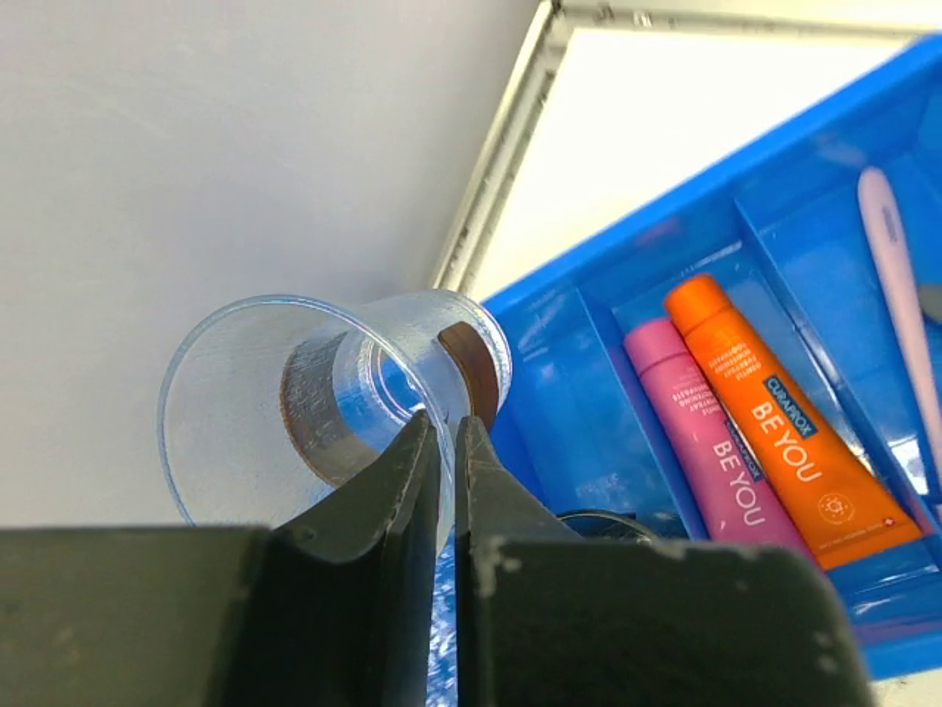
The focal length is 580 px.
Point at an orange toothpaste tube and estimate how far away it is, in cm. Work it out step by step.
Position in the image: (848, 519)
Edge pixels: (666, 299), (874, 552)
Size in the image = sqrt((874 - 666)^2 + (552 - 299)^2) = 328 px
Real size ≈ 14.8 cm
Distance from the camera = focal length * real size / size in the image = 580 * 14.8 / 328 = 26.2 cm
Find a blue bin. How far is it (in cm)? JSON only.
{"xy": [577, 438], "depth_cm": 34.0}
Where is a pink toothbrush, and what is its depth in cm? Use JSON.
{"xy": [877, 205], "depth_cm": 27.3}
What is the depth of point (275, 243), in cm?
32.3
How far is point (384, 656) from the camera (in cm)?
6.1
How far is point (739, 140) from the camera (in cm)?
32.5
